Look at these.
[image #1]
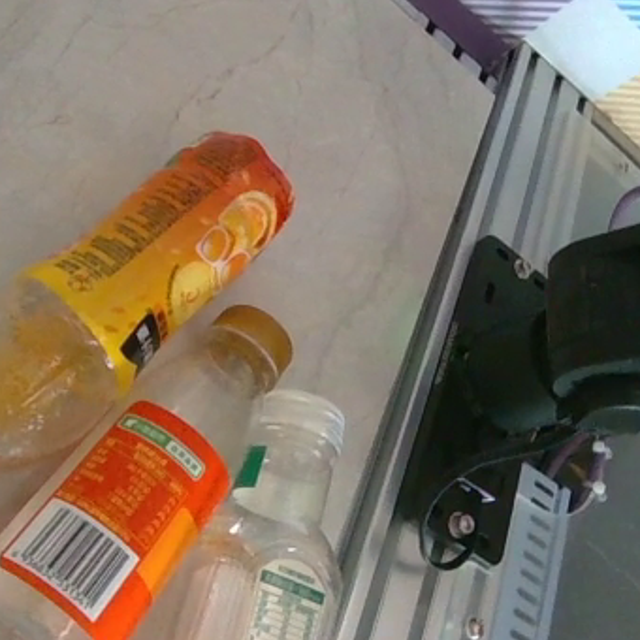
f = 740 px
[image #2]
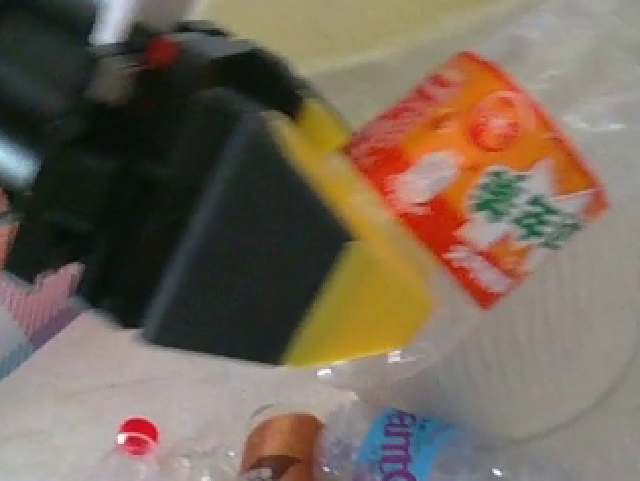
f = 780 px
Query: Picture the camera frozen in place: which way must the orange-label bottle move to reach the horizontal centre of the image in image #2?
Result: left
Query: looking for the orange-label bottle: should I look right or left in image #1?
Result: left
